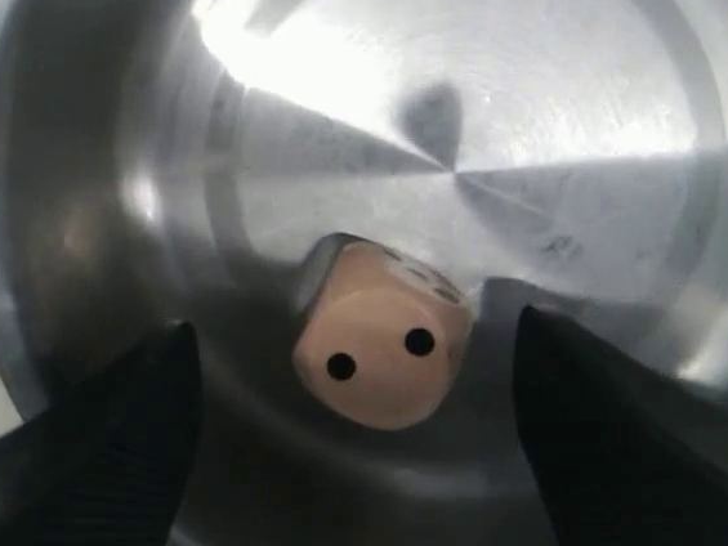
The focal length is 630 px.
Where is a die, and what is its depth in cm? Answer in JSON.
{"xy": [382, 343], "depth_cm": 11.9}
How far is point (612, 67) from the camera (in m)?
0.139
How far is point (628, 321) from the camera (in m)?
0.146
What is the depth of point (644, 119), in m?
0.140
